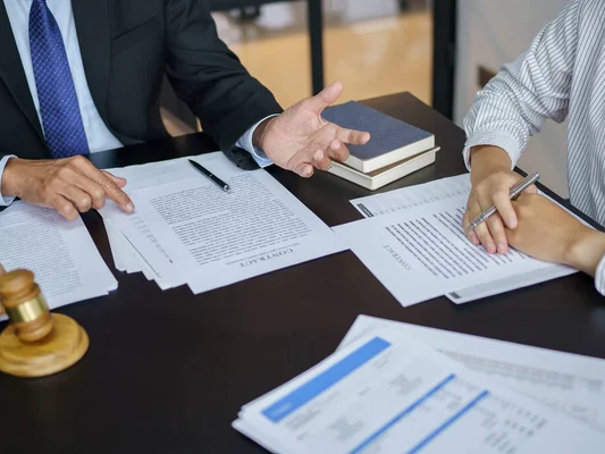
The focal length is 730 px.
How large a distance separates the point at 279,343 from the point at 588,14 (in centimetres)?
94

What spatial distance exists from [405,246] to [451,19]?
8.40ft

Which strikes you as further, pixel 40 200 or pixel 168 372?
pixel 40 200

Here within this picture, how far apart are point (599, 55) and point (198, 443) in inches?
42.1

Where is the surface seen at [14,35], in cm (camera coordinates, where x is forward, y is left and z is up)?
(157, 62, 41)

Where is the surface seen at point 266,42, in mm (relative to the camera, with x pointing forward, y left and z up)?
(3575, 177, 899)

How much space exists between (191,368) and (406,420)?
0.28 metres

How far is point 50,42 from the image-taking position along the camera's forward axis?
1.58m

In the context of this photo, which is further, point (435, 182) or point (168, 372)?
point (435, 182)

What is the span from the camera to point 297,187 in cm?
137

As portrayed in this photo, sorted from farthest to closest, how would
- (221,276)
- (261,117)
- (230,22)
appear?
(230,22) > (261,117) > (221,276)

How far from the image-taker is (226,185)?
4.45ft

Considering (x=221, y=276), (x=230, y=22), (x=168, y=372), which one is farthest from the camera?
(x=230, y=22)

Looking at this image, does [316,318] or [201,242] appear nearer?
[316,318]

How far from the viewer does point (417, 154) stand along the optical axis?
1.43 meters

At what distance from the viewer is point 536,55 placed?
1.52 m

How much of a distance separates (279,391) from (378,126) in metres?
0.79

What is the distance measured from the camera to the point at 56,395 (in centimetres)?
88

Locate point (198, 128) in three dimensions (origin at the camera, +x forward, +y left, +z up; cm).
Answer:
(321, 46, 43)

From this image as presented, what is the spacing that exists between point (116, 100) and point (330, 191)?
64cm

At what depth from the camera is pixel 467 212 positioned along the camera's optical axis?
3.95 feet

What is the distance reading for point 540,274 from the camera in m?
1.07

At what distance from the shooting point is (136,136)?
1.77 metres
